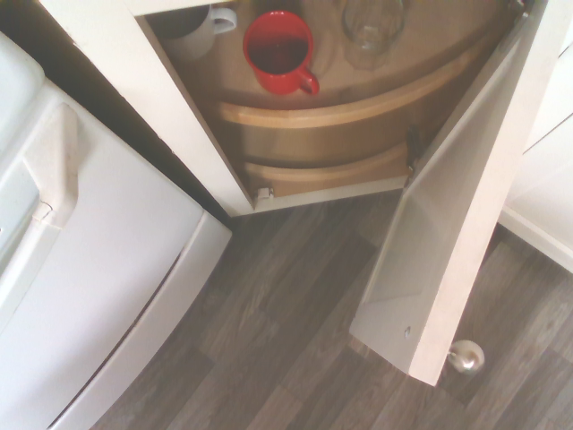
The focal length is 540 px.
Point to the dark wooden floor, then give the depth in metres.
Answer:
[269,340], 1.127 metres

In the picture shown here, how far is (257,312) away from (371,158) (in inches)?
15.69

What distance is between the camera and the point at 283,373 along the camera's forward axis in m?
1.115

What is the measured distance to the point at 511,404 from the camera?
1.080 m

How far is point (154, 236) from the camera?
0.726m

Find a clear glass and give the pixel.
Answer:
(368, 27)

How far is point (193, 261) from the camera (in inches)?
36.41

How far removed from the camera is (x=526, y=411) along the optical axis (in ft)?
3.533

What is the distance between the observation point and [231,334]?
1134 mm

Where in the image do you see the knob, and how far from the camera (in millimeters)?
(464, 356), 1092 millimeters

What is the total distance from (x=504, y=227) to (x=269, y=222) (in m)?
0.490

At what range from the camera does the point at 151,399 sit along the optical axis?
112.2 centimetres

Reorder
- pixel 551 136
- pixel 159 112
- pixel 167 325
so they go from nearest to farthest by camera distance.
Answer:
pixel 159 112
pixel 551 136
pixel 167 325

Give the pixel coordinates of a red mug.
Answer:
(281, 51)

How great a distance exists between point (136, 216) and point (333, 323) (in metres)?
0.596

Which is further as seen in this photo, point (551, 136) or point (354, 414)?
point (354, 414)

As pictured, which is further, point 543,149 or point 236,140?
point 236,140

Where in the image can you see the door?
[457, 216]

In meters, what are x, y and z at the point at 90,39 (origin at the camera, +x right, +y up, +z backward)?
(-0.142, 0.123, -0.396)

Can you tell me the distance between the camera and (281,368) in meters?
1.117

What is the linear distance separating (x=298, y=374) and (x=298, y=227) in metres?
0.300

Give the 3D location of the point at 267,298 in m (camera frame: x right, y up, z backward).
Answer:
(-0.043, -0.187, -1.141)
